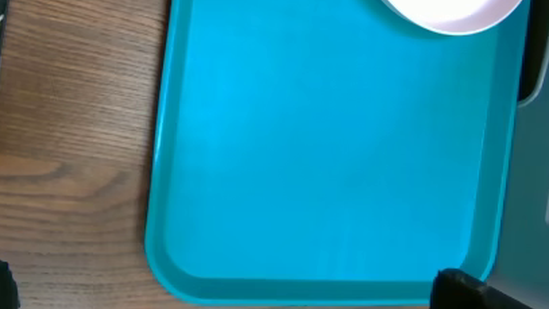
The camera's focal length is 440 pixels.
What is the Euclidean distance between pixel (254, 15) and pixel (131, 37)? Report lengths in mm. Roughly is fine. Roughly 90 mm.
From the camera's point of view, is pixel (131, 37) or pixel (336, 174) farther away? Pixel (336, 174).
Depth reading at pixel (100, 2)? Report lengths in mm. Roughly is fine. Roughly 271 mm.
